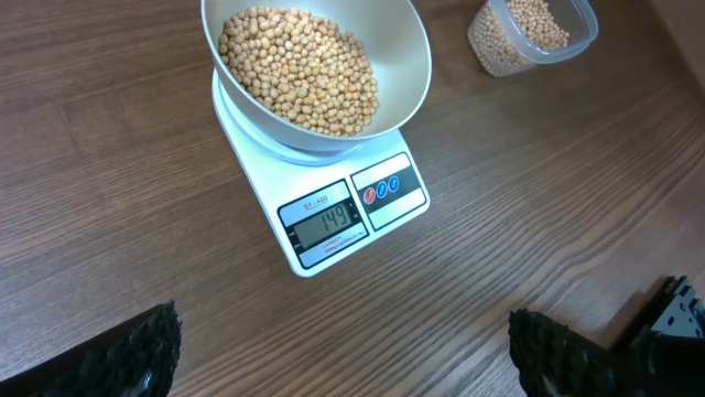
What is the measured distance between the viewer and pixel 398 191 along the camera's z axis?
0.336 m

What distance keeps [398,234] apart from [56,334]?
0.878 ft

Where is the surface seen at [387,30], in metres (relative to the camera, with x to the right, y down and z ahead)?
(0.029, -0.145, 0.305)

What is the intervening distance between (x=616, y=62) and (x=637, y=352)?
1.494ft

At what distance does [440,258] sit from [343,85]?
19.0 cm

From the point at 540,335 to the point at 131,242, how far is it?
0.269 meters

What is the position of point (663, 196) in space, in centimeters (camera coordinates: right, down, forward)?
(47.2, -0.4, 53.7)

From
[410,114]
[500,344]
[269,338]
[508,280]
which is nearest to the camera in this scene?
[410,114]

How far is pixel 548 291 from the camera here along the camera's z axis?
1.310 feet

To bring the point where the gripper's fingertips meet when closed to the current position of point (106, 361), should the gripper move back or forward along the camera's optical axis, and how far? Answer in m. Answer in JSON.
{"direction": "back", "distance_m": 0.027}

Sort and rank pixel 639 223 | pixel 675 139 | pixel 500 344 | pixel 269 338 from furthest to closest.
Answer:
1. pixel 675 139
2. pixel 639 223
3. pixel 500 344
4. pixel 269 338

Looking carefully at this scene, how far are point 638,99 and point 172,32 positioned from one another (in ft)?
2.242

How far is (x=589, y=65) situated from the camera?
55.1cm

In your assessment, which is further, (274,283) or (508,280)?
(508,280)

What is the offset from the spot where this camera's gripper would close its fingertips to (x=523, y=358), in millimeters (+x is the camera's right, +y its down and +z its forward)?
(47, 9, 1)

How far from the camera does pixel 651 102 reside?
594 millimetres

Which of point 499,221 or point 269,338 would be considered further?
point 499,221

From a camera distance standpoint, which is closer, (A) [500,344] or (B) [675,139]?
(A) [500,344]

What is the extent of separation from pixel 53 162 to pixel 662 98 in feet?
2.773

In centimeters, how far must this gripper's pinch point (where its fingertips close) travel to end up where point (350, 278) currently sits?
22.3

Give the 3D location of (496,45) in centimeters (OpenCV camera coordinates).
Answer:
(16.5, -17.7, 40.9)

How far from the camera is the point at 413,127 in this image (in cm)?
38.5

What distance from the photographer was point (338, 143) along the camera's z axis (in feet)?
0.790

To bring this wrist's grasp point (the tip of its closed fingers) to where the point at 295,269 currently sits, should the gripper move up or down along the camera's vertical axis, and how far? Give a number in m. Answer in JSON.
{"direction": "down", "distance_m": 0.021}

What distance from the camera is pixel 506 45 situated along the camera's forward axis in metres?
0.398

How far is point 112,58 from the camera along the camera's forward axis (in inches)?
11.26

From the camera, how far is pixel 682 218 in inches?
21.29
